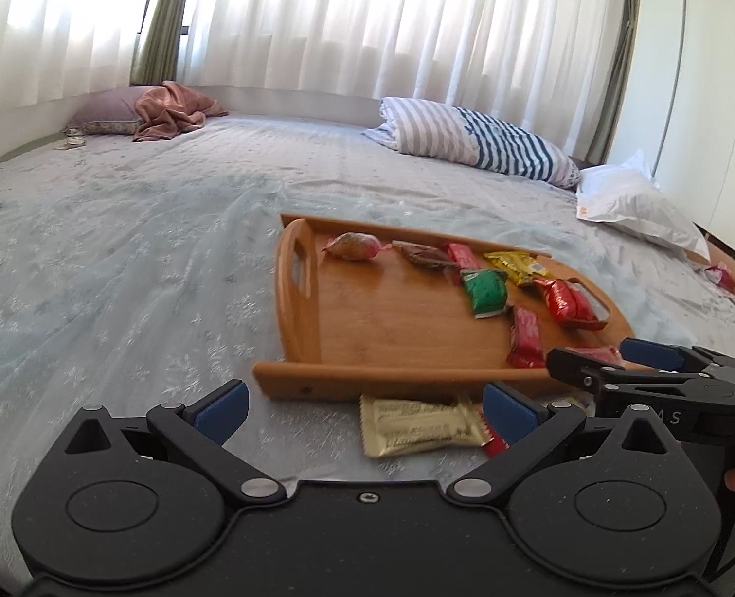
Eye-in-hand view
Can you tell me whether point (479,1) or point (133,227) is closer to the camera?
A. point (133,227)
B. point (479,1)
A
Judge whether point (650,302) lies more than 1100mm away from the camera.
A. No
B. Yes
A
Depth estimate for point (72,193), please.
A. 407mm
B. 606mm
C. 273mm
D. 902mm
A
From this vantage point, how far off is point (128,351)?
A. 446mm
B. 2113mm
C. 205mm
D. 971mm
C
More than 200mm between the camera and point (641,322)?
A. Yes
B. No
A
